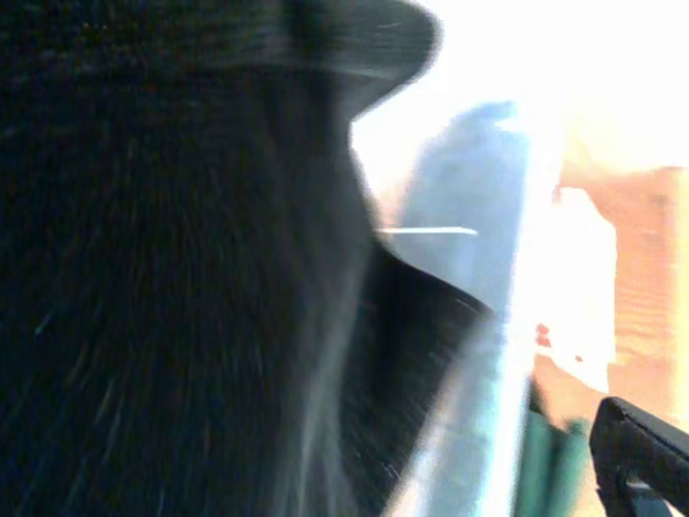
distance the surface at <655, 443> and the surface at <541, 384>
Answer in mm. Just about 434 millimeters.
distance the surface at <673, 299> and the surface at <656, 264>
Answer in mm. Just about 80 millimeters.
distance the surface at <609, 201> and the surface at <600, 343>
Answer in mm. Just about 229 millimeters.
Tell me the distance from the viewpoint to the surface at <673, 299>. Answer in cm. The surface at <673, 299> sits about 72 centimeters away.
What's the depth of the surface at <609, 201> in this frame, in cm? Somewhere near 60 centimeters.
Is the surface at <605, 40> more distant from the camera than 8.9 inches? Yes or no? Yes.
